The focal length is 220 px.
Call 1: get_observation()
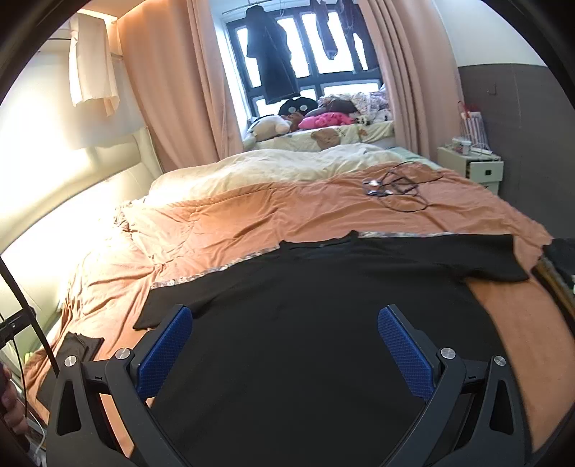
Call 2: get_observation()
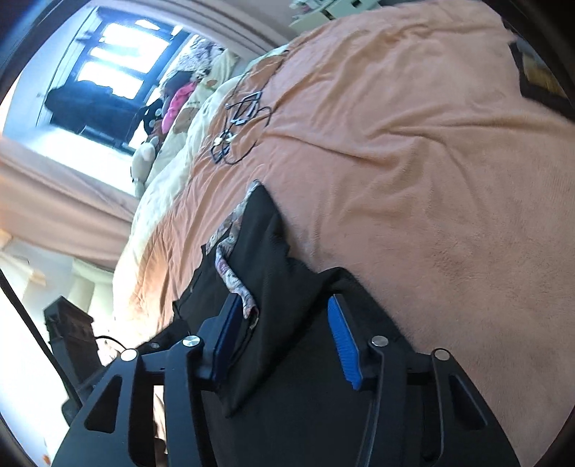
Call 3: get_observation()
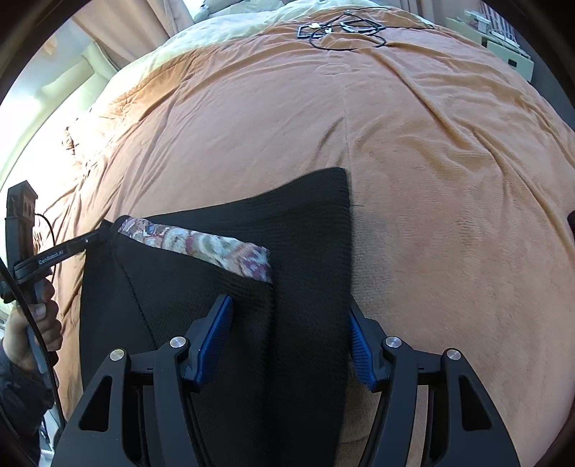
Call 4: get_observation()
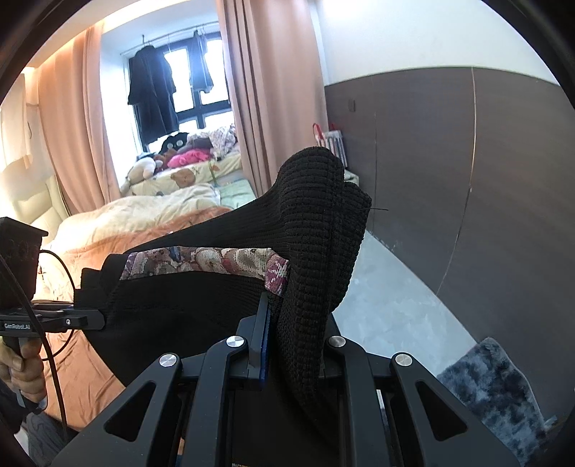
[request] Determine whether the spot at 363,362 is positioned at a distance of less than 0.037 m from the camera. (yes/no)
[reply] No
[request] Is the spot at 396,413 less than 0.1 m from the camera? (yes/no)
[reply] Yes
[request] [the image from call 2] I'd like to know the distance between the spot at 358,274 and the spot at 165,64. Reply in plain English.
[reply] Straight-line distance, the spot at 358,274 to the spot at 165,64: 2.3 m.
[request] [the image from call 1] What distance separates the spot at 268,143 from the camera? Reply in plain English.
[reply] The depth of the spot at 268,143 is 1.6 m.
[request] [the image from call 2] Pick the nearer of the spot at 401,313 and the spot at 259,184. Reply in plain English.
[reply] The spot at 401,313 and the spot at 259,184 differ in depth, and the closer of them is the spot at 401,313.
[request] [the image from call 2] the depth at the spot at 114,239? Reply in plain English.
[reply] From the lens, the spot at 114,239 is about 1.3 m away.
